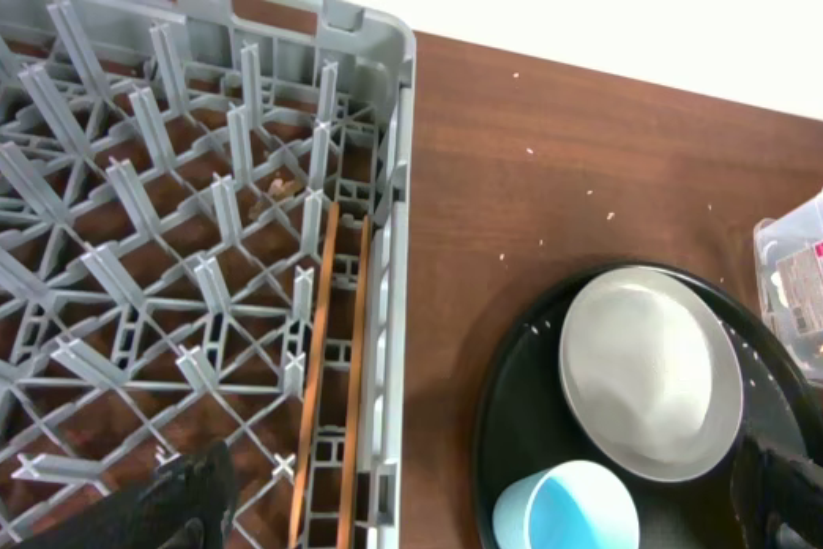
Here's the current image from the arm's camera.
Estimate the left/right move needed to align the gripper with the dishwasher rack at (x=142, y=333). Tell me briefly. Answer: Just about 223 mm left.
Estimate the left/right move needed to align the gripper with the black tray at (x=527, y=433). Tell me briefly. Answer: Just about 31 mm right.
In the approach direction, what's the distance between the fingertips and the black tray? Tell me briefly. Answer: About 241 mm.
How far is the dishwasher rack beyond where the jaws currently end, along the gripper axis? Tell me briefly. Answer: 209 mm ahead.
